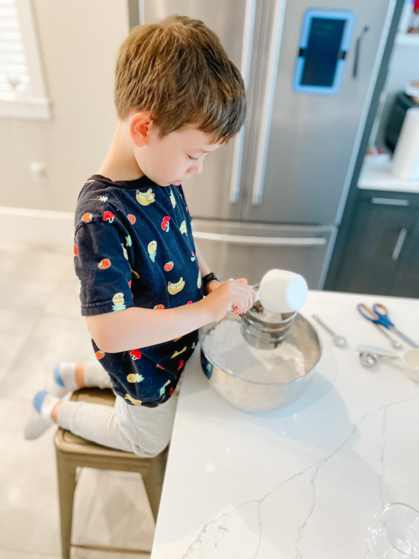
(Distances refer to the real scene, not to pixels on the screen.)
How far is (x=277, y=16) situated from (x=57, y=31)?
1175 millimetres

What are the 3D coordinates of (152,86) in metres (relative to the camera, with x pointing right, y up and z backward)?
(-0.09, 0.29, -0.65)

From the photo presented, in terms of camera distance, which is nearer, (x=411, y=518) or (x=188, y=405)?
(x=411, y=518)

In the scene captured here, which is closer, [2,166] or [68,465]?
[68,465]

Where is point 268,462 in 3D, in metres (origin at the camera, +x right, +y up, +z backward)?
(0.10, -0.31, -0.73)

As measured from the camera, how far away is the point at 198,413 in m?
0.81

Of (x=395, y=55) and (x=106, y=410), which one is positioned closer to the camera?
(x=106, y=410)

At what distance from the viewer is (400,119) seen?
7.06 feet

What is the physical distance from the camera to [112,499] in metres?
1.48

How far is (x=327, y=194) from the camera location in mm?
1993

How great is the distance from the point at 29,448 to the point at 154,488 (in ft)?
2.51

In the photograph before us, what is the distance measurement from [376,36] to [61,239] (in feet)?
6.67

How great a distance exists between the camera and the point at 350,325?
1049 mm

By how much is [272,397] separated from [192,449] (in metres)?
0.17

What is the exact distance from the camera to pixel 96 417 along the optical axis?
102cm

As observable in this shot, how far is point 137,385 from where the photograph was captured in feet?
2.98

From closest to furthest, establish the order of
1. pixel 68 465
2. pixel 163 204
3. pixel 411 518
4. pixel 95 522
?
pixel 411 518 < pixel 163 204 < pixel 68 465 < pixel 95 522

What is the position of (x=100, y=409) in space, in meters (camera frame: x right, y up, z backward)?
(-0.27, -0.32, -1.05)

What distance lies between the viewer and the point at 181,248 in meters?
0.88

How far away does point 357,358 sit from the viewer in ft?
3.14

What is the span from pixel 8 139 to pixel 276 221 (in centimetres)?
163

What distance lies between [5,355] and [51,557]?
918mm

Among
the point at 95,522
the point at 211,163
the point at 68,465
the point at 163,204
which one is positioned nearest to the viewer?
the point at 163,204
